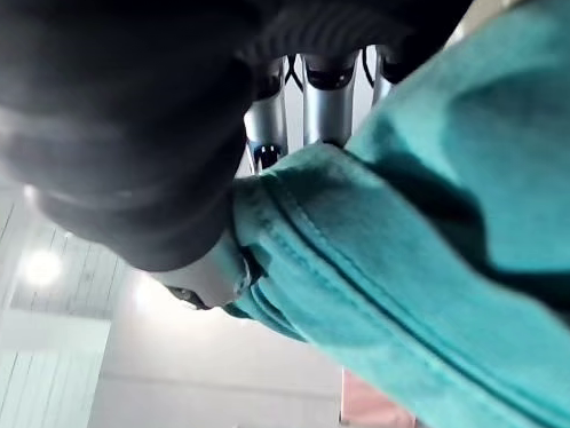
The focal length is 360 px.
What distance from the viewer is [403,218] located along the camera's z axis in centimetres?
8.1

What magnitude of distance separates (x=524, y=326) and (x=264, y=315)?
65mm

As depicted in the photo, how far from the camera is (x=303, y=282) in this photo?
9.1 cm

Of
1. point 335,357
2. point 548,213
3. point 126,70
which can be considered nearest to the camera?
point 126,70

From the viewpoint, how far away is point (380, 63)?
0.103 meters

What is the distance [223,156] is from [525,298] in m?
0.065

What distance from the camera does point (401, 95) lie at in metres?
0.084

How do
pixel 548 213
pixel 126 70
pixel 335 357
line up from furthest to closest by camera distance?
pixel 335 357 → pixel 548 213 → pixel 126 70

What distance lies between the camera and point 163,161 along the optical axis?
0.205 ft

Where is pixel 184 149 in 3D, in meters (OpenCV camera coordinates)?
(-0.018, -0.012, 0.064)

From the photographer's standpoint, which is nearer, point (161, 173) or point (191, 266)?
point (161, 173)

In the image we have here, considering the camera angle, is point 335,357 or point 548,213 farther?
point 335,357

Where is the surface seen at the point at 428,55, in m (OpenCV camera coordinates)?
(0.035, -0.039, 0.092)

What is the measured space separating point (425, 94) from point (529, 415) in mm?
68

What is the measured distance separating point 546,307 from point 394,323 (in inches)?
1.12

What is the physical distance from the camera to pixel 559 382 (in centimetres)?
7.0

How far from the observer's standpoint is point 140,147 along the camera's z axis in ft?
0.193

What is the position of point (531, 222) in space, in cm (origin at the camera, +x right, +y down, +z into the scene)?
(4.7, 0.2, 7.2)

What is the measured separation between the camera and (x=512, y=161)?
0.071m

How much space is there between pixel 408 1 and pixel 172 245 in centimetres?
7.0

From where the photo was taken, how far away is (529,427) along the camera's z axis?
0.075 meters

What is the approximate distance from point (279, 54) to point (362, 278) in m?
0.054
